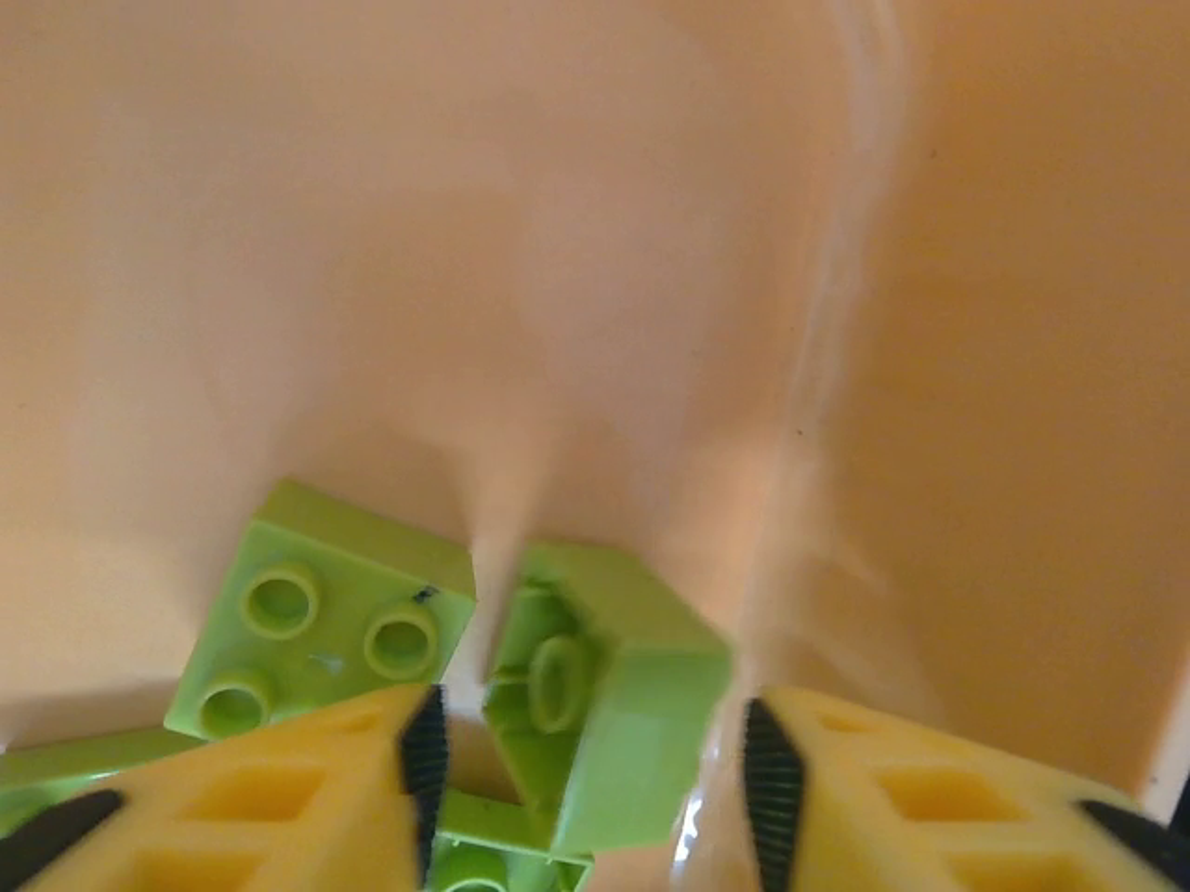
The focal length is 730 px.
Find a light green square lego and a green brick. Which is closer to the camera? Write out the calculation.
Light green square lego: pixel (489, 846), depth ~ 11.7 cm
Green brick: pixel (608, 677), depth ~ 8.3 cm
Depths: 8.3 < 11.7
Answer: green brick
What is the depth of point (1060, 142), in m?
0.091
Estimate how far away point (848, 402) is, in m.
0.119
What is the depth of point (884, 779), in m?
0.067
